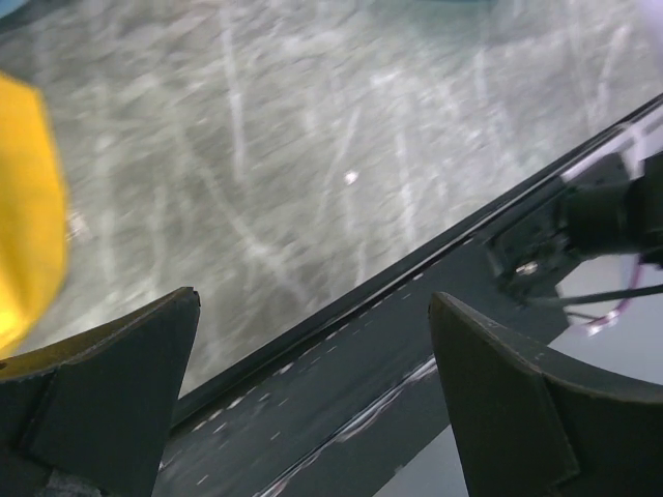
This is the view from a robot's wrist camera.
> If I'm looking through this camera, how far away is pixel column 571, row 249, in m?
The depth is 0.361 m.
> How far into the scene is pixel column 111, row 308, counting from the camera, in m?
0.232 m, roughly.
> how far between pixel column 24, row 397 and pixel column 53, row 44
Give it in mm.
240 mm
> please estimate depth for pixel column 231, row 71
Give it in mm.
Around 266 mm.
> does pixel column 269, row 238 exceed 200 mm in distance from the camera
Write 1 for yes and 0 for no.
1
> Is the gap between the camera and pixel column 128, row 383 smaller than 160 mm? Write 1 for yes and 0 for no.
1
